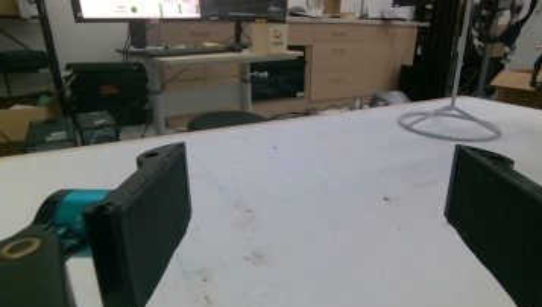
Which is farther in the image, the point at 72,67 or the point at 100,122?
the point at 72,67

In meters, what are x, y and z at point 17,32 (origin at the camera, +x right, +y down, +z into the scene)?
(-1.896, -0.905, 2.520)

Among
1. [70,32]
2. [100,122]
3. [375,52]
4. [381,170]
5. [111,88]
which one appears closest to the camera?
[381,170]

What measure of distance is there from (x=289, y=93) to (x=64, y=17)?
1.808 meters

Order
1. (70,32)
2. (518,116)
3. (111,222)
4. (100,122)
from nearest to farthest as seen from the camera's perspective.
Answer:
(111,222) → (518,116) → (100,122) → (70,32)

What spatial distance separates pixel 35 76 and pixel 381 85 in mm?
2869

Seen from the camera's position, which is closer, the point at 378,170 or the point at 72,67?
the point at 378,170

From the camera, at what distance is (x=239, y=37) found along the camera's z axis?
2.007 metres

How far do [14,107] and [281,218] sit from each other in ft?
8.267

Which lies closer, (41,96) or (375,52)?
(41,96)

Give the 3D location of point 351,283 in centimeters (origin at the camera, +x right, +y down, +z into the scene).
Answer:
(4.6, 7.3, 18.5)

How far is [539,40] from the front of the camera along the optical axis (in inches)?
121.48

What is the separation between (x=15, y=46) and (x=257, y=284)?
317.8 cm

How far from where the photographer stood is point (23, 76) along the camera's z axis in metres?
2.498

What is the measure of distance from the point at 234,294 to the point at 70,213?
126 millimetres

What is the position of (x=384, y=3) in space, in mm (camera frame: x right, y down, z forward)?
(1103, -1447, 3099)

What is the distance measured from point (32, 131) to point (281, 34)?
1.192 meters

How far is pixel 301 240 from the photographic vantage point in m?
0.224

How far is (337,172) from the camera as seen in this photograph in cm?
32.5

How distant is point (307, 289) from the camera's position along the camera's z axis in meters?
0.182

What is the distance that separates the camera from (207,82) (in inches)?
78.31

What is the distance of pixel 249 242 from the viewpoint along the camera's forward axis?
0.222m

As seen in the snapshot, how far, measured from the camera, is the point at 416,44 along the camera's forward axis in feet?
10.087
